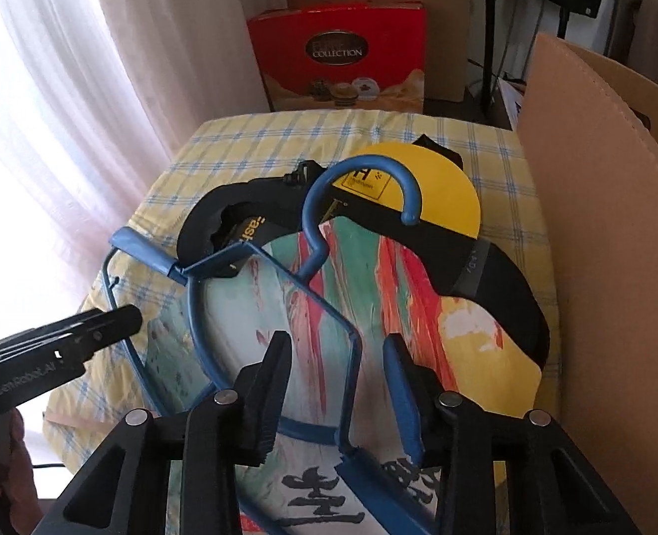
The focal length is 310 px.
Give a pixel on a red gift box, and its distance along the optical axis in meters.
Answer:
(339, 60), 0.470 meters

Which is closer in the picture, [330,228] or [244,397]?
[244,397]

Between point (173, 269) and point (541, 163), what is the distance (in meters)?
0.274

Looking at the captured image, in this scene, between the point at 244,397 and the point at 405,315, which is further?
the point at 405,315

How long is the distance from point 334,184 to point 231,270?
3.00 inches

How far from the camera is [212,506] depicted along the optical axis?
0.040 m

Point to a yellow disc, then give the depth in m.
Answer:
(449,194), 0.160 m

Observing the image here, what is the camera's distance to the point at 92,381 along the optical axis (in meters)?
0.174

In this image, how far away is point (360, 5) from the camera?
0.383 m

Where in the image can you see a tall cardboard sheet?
(633, 279)

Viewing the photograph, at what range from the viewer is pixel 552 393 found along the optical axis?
0.128 m

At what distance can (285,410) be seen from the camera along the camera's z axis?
12.6 cm

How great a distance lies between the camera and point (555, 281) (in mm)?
163

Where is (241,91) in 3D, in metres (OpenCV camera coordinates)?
(-0.139, -0.275, 0.412)

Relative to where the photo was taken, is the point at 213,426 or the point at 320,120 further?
the point at 320,120

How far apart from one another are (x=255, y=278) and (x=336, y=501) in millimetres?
115

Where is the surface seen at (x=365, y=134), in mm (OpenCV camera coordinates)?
(32, -119, 255)

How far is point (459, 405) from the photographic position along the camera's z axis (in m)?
0.071

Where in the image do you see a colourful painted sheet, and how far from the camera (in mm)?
(409, 289), 139 mm

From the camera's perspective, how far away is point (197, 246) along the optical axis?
180 mm

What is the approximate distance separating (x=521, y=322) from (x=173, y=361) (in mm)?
177
